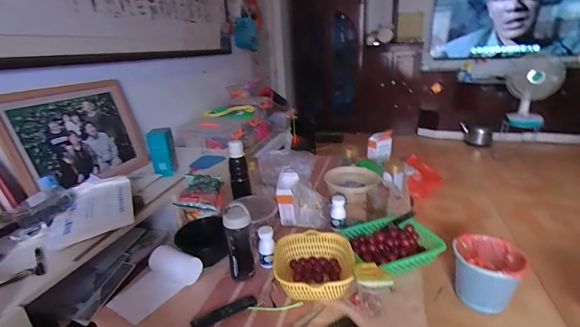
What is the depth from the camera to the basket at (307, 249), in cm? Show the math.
Edges: (272, 263), (355, 263)
Actual size across the view: about 21.2 cm
Size in pixels = 355 - 272 = 83 px
Focal length: about 300 px
Depth = focal length * actual size / size in pixels = 300 * 21.2 / 83 = 76.6 cm
